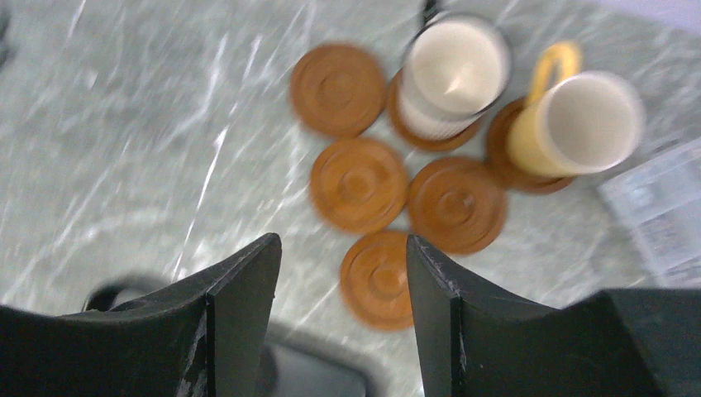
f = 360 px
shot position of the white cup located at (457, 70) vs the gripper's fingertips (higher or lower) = higher
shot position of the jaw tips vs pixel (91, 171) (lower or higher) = lower
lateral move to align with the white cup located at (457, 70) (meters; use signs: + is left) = -0.093
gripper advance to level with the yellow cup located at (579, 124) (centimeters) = 18.3
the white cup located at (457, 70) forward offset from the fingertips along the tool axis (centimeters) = 20.4
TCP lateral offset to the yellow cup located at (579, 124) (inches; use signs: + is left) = -8.3
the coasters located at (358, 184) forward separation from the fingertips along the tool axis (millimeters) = 188
